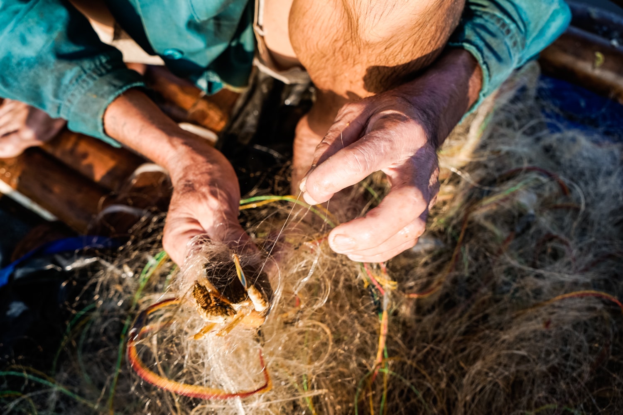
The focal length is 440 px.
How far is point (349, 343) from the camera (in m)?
0.563
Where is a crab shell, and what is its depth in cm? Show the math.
Pixel: (229, 308)
Opposite edges: (192, 296), (266, 312)
Size in pixels = √((266 − 192)² + (312 − 296)²) = 76 px
Physical size ≈ 7.0 cm
Depth = focal length × physical size ÷ size in pixels = 440 × 7.0 ÷ 76 = 40.5 cm
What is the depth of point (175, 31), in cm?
58.2
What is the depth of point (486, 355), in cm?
59.7
